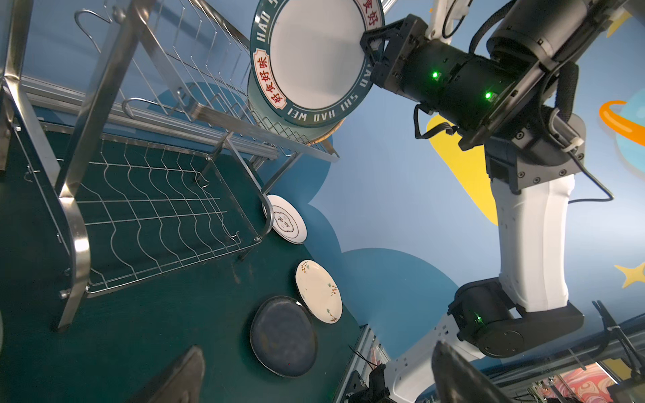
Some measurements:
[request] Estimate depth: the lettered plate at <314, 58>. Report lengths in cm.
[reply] Looks like 34.3 cm.
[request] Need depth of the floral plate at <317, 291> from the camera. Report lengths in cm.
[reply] Its depth is about 69.7 cm.
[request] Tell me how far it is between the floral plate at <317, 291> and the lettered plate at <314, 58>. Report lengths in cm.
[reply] About 55.6 cm.
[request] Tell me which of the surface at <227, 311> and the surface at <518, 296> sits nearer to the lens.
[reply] the surface at <518, 296>
